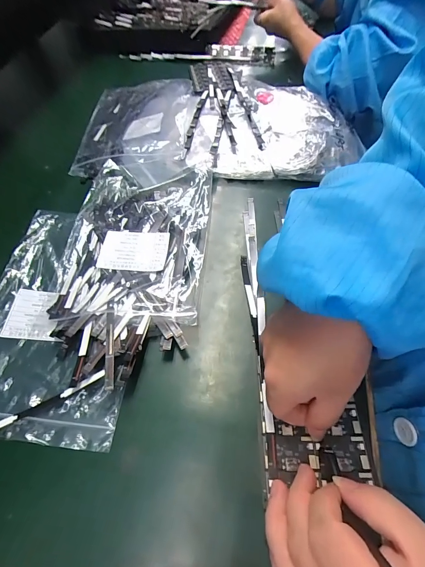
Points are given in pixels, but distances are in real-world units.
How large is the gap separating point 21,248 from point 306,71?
18.02 inches

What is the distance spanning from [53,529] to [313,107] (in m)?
0.534

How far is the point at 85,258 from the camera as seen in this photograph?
32.6cm

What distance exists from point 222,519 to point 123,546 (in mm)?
65

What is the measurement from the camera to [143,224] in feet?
1.121

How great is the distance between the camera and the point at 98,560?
190 mm

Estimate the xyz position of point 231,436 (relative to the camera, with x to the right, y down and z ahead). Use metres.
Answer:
(0.015, 0.118, 0.233)

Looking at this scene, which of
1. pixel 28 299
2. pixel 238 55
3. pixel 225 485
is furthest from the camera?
pixel 238 55

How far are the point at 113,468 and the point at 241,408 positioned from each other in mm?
104

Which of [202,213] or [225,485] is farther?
[202,213]

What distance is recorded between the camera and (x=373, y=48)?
1.311 ft

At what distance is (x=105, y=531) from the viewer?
0.198m

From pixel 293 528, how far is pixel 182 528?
7.6cm

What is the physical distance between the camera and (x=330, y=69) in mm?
430

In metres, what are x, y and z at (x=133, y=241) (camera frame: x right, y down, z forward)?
(-0.087, -0.046, 0.330)

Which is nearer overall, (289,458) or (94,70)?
(289,458)

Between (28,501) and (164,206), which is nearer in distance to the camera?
(28,501)

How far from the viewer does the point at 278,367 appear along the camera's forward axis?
0.192 metres

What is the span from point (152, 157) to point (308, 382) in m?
0.334

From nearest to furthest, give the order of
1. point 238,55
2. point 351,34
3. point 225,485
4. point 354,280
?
point 354,280 < point 225,485 < point 351,34 < point 238,55

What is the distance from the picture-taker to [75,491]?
0.695 feet

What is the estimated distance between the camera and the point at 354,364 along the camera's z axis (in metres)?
0.181

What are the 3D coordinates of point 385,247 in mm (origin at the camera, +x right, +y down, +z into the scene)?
(91, -19, 159)
